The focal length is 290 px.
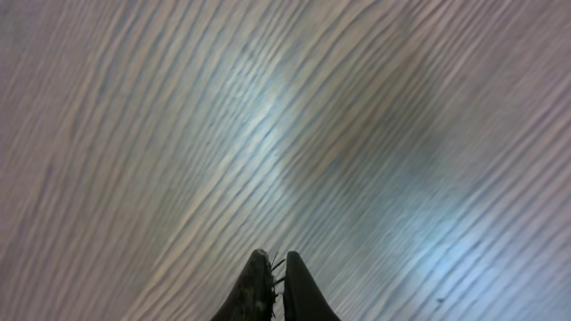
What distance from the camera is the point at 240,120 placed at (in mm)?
217

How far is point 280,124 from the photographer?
21.4cm

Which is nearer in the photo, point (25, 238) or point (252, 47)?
point (252, 47)

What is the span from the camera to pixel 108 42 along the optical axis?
0.216m

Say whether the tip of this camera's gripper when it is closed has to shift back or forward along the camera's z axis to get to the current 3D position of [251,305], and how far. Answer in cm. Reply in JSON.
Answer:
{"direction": "back", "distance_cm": 3.5}

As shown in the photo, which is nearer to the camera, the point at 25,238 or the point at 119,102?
the point at 119,102

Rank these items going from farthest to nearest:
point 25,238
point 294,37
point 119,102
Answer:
point 25,238 → point 119,102 → point 294,37

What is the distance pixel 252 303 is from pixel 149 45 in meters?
0.212

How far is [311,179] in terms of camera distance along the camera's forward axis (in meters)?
0.219

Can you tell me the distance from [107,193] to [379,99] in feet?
0.745

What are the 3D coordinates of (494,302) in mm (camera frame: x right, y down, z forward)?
(164, 111, 222)

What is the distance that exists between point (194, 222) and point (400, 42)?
0.204 m

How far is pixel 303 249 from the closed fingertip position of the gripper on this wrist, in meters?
0.140

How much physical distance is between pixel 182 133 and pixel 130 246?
11.0 centimetres

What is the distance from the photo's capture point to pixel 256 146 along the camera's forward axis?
0.718 ft

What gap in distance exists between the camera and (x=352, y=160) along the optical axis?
21.3cm

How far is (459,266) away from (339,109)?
0.151 m

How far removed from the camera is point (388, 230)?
0.220 meters

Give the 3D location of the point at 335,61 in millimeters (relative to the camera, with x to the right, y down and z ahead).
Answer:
(37, -69, 203)

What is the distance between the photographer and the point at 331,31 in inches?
7.86

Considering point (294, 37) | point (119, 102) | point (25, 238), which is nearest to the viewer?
point (294, 37)

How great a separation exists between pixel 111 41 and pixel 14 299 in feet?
0.829

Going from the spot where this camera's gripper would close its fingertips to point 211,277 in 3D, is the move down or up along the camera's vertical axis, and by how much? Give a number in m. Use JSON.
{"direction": "down", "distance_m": 0.065}

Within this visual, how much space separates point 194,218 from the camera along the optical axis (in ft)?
0.767

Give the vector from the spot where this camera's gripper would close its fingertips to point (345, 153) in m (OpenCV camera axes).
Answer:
(0.046, -0.039, 0.118)

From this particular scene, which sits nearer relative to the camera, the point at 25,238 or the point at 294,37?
the point at 294,37

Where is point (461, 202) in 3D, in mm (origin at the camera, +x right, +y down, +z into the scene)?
(131, 32, 211)
